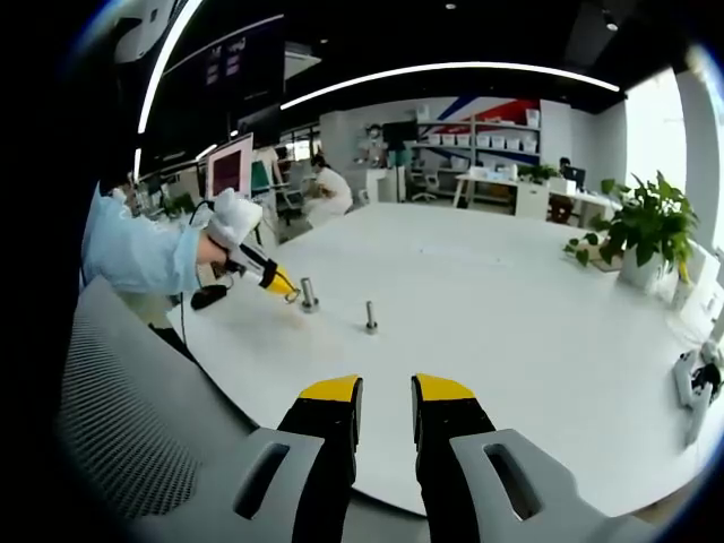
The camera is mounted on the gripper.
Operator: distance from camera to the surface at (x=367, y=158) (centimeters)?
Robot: 487.3 cm
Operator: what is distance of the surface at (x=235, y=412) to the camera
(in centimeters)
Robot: 24.7 cm
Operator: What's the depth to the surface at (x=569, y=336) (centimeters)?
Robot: 31.7 cm
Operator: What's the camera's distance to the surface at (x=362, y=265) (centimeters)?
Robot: 62.7 cm
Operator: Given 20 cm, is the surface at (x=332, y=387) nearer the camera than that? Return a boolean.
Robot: True
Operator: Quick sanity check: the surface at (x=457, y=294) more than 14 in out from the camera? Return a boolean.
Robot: True
